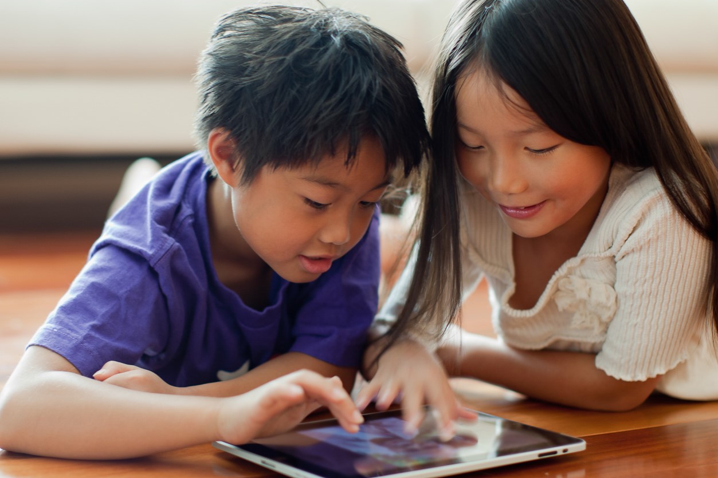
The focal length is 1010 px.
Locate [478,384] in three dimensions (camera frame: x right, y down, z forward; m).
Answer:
(0.13, 0.16, 1.08)

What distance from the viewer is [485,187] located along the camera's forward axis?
909 millimetres

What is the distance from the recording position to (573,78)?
0.83m

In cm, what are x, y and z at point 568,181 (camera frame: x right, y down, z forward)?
(18, -5, 87)

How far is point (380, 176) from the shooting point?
82 centimetres

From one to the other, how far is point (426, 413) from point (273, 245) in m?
0.20

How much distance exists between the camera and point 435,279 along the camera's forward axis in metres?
0.93

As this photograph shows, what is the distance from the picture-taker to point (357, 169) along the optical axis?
80 centimetres

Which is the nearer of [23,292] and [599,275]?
[599,275]

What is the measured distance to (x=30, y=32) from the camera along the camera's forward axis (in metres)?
1.80

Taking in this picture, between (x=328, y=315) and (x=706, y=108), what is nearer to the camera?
(x=328, y=315)

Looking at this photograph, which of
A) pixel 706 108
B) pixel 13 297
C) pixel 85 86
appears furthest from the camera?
pixel 706 108

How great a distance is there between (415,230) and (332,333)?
14 cm

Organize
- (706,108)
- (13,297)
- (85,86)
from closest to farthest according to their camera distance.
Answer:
(13,297) < (85,86) < (706,108)

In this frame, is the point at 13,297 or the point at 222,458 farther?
the point at 13,297

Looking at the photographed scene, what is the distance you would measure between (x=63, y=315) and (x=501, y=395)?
1.51 ft

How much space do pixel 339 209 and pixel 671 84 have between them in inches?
65.5

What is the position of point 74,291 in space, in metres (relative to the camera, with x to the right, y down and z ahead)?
(-0.23, 0.04, 0.82)

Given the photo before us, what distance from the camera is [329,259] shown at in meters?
0.85

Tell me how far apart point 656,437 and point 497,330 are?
0.23 m

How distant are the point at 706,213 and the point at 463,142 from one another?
219mm

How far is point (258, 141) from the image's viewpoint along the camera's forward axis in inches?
32.0

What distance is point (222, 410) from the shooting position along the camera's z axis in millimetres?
720
